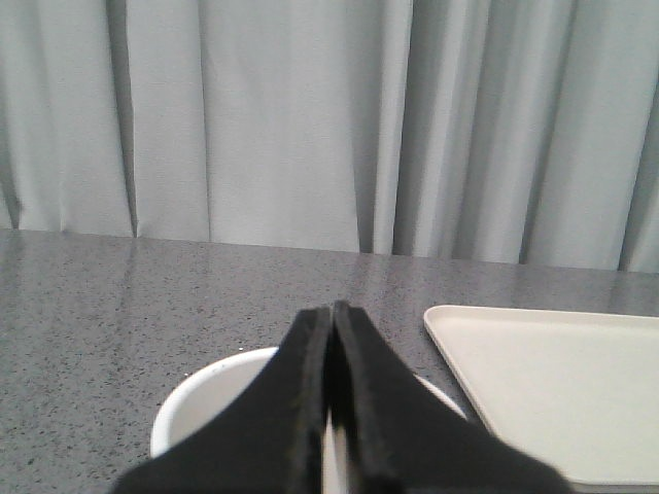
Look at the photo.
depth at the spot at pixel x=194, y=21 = 57.0 centimetres
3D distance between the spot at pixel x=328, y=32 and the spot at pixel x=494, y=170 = 27.4 centimetres
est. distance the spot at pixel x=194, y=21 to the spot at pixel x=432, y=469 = 59.5 centimetres
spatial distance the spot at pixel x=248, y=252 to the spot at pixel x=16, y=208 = 28.5 centimetres
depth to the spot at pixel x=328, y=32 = 57.9 centimetres
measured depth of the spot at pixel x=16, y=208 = 61.4 centimetres
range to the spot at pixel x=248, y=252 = 60.4 centimetres
